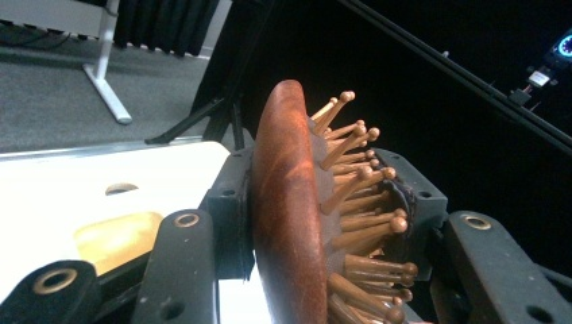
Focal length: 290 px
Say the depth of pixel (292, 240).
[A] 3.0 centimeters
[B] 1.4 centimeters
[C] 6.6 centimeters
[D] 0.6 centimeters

C

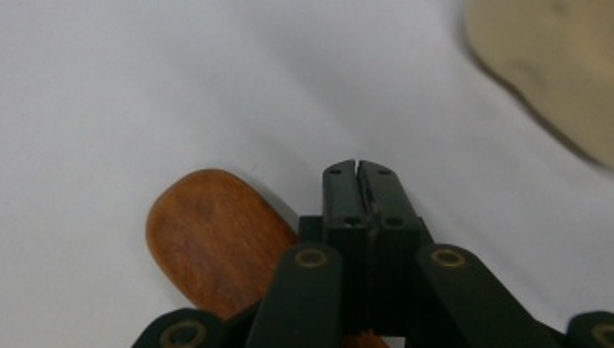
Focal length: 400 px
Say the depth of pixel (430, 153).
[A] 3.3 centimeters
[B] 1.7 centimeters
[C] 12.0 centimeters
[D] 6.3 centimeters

C

